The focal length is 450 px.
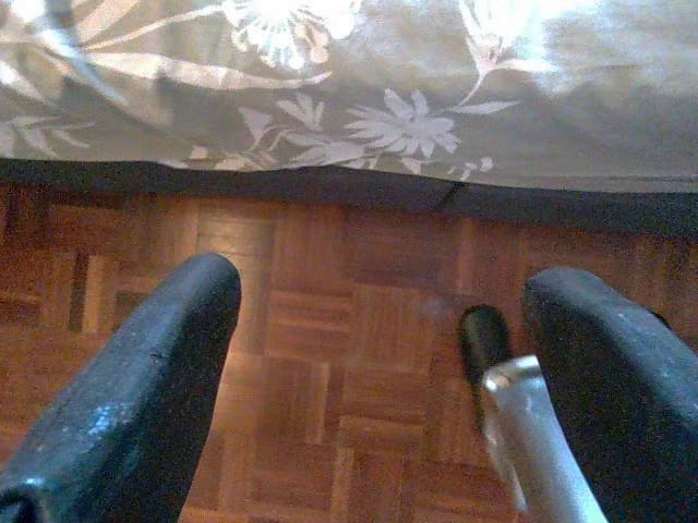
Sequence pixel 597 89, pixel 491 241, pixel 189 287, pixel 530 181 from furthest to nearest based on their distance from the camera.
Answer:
pixel 491 241 → pixel 530 181 → pixel 597 89 → pixel 189 287

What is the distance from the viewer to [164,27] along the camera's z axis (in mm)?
260

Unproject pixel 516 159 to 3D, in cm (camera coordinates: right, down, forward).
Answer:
(12.3, -7.7, 33.6)

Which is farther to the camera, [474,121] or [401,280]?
[401,280]

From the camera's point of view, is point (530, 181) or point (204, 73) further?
point (530, 181)

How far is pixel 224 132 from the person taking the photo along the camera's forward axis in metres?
0.318

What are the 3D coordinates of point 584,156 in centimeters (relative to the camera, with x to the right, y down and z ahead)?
(16.5, -7.5, 31.7)

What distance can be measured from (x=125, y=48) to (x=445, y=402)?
1.953 ft

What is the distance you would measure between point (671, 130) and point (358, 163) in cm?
21.9

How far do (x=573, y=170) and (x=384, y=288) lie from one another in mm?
368

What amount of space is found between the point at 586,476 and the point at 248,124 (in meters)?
0.288

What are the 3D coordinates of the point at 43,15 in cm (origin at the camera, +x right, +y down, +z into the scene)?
(-18.2, -14.4, 25.9)

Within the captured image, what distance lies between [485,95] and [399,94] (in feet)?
0.168

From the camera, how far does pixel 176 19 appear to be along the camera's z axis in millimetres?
258

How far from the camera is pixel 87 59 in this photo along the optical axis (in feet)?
0.885

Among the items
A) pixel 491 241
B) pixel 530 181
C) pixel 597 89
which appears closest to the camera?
pixel 597 89

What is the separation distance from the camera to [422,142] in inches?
12.83

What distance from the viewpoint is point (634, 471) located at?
0.214 ft

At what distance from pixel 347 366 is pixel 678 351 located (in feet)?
2.077

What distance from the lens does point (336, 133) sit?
0.318 m

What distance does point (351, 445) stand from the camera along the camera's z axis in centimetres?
68.0

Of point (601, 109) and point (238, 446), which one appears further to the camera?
point (238, 446)

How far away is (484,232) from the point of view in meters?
0.664
